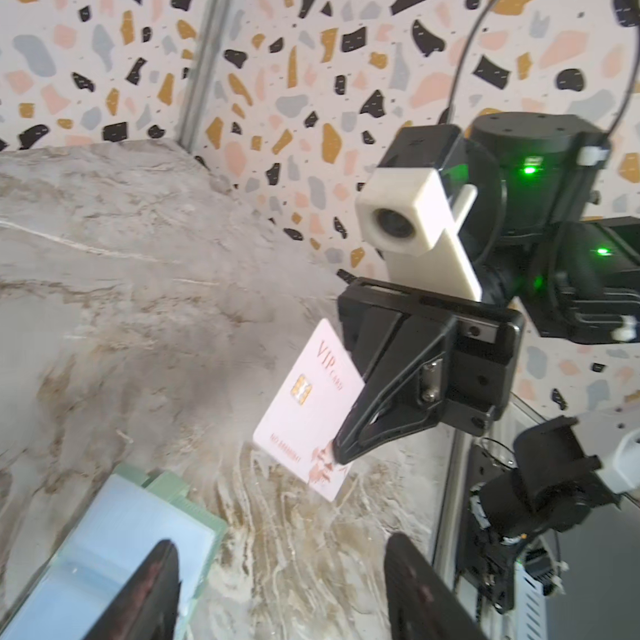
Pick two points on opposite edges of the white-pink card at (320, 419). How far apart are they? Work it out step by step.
True size ≈ 5.3 cm
Endpoints: (290, 471), (353, 364)
Size in the image = √((353 - 290)² + (471 - 364)²) = 124 px
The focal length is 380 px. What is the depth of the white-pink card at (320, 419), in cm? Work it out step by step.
Depth = focal length × true size / size in the image = 380 × 5.3 / 124 = 16.2 cm
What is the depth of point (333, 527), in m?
0.377
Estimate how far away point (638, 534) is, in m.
0.623
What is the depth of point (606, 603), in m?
0.485
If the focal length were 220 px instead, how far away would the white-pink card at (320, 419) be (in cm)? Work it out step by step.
Depth = focal length × true size / size in the image = 220 × 5.3 / 124 = 9.4 cm
